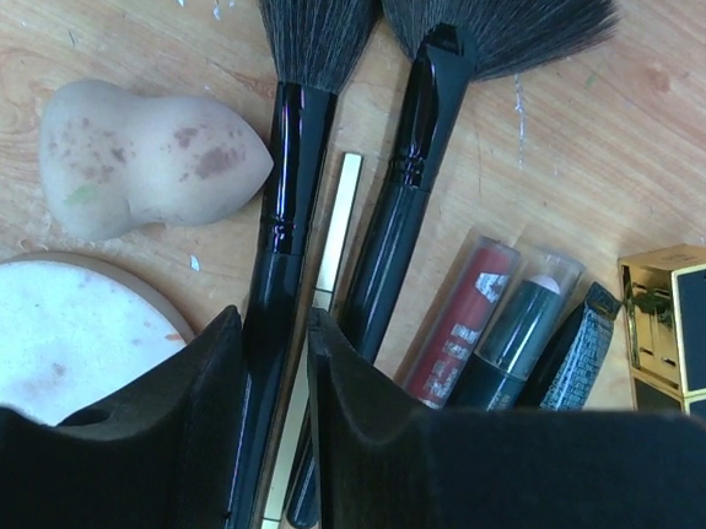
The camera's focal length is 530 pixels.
Of the black brush seen at column 283, row 208 and the wooden table seen at column 641, row 85, the one with the larger depth is the wooden table.
Of the dark stick seen at column 518, row 330 and the beige sponge seen at column 150, row 158, the one with the larger depth is the dark stick.
Of the point at column 100, row 124 and the point at column 664, row 388, the one with the larger depth is the point at column 664, row 388.
Taking depth into account, the beige round puff seen at column 27, row 336 and the thin gold pencil seen at column 334, row 226 are 9 cm apart.
Taking depth into account, the red tube seen at column 457, row 318 and the dark stick seen at column 518, row 330 are 2 cm apart.
